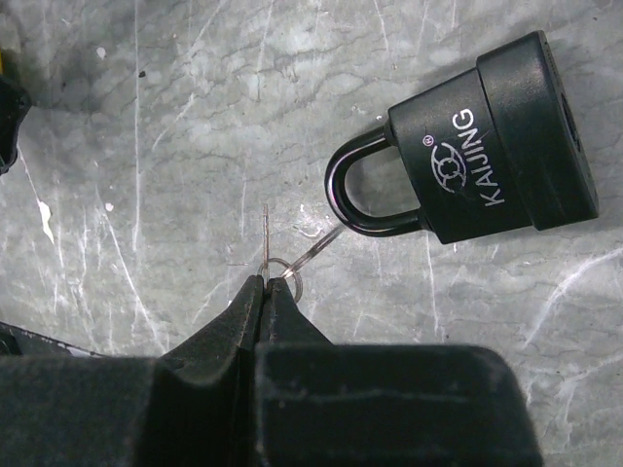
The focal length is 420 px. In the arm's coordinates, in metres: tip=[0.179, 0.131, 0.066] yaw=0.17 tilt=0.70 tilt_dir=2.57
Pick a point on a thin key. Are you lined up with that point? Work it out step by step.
Thin key: at (299, 265)
Spot straight below the gripper: (339, 228)
Offset right in the picture: about -0.021 m
Offset up in the picture: about -0.025 m
Picture right, in the arm's axes = (cos(yaw), sin(yaw)) = (cos(0.17), sin(0.17)) = (0.986, 0.169)
Picture up, in the arm's axes = (-sin(yaw), cos(yaw)) = (-0.169, 0.986)
Move = offset right * picture right + offset up * picture up = -0.021 * (0.986, 0.169) + (-0.025) * (-0.169, 0.986) = (-0.016, -0.028) m
Target = tip + move = (0.179, 0.131) + (-0.016, -0.028) = (0.163, 0.103) m
Distance to move = sqrt((-0.016)^2 + (-0.028)^2) = 0.032 m
Lined up (within 0.02 m)? 0.032 >= 0.02, so no
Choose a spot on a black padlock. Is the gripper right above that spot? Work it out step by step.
Black padlock: at (482, 133)
Spot straight below the gripper: (339, 228)
Offset right in the picture: about 0.056 m
Offset up in the picture: about 0.053 m
Picture right, in the arm's axes = (cos(yaw), sin(yaw)) = (cos(0.17), sin(0.17)) = (0.986, 0.169)
Picture up, in the arm's axes = (-sin(yaw), cos(yaw)) = (-0.169, 0.986)
Move = offset right * picture right + offset up * picture up = 0.056 * (0.986, 0.169) + 0.053 * (-0.169, 0.986) = (0.046, 0.062) m
Target = tip + move = (0.179, 0.131) + (0.046, 0.062) = (0.225, 0.193) m
Distance to move = sqrt(0.046^2 + 0.062^2) = 0.077 m
Lined up (within 0.02 m)? 0.077 >= 0.02, so no
